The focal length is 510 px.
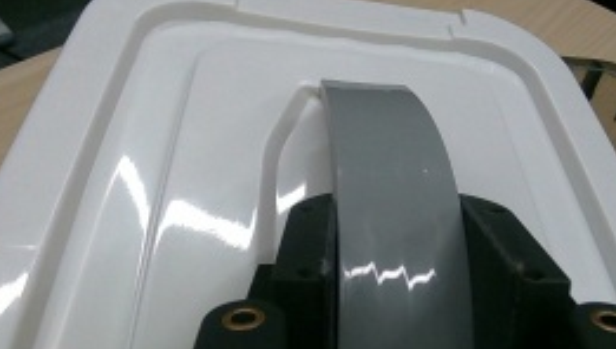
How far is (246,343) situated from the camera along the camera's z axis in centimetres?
6.4

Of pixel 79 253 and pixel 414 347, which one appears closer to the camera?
pixel 414 347

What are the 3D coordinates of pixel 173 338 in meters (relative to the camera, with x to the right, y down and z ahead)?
(-0.027, 0.033, 0.104)

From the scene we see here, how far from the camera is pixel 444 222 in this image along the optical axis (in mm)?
91

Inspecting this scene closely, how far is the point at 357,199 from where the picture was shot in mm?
92

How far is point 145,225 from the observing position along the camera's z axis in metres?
0.13

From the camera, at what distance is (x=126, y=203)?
13.2 cm

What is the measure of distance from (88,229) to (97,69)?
56 millimetres

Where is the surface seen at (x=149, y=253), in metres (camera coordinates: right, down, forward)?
(-0.037, 0.019, 0.122)

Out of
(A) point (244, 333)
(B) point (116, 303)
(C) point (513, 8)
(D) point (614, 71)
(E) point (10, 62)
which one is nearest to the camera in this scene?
(A) point (244, 333)

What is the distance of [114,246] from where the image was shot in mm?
120

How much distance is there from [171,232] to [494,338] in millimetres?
82

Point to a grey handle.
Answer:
[388, 213]

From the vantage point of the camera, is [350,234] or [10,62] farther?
[10,62]

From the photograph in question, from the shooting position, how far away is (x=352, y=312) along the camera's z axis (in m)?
0.08

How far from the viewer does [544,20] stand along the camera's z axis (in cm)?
51.9

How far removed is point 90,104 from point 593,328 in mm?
129
